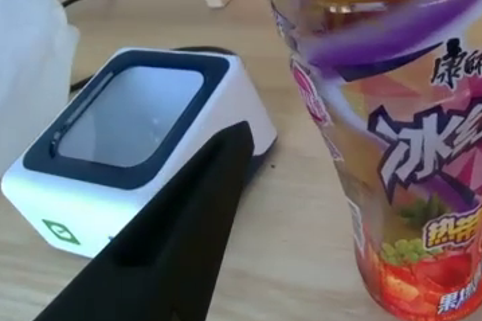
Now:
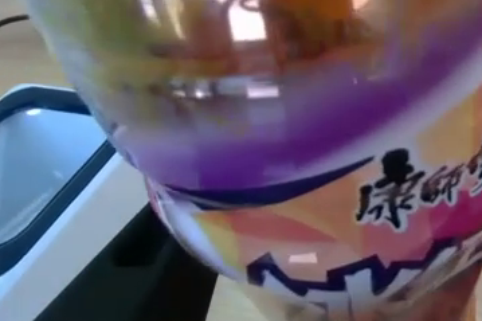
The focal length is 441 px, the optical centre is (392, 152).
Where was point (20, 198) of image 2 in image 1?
[141, 133]
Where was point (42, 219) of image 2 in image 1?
[163, 146]
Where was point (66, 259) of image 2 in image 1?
hidden
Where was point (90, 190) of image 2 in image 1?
[194, 124]
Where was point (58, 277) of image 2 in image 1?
hidden
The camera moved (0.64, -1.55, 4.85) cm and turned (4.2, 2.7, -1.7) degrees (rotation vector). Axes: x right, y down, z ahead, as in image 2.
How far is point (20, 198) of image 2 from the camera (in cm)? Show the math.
Same point in image 1: (141, 133)
Lens distortion: small
Corrected for the turn = (141, 133) rotated by (-4.2, -2.7, 1.7) degrees = (113, 157)
Parallax in x = 113 - 20 = 93 px
Pixels from centre = 113 - 392 = -279 px
Depth = (focal length * move right - pixels from centre * move ahead) / parallax = (441 * 0.64 - (-279) * 4.85) / 93 = (282.24 - (-1353.15)) / 93 = 1635.39 / 93 = 17.6 cm
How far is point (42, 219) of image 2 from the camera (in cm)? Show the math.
Same point in image 1: (163, 146)
Lens distortion: small
Corrected for the turn = (163, 146) rotated by (-4.2, -2.7, 1.7) degrees = (135, 171)
Parallax in x = 135 - 42 = 93 px
Pixels from centre = 135 - 392 = -257 px
Depth = (focal length * move right - pixels from centre * move ahead) / parallax = (441 * 0.64 - (-257) * 4.85) / 93 = (282.24 - (-1246.45)) / 93 = 1528.69 / 93 = 16.4 cm
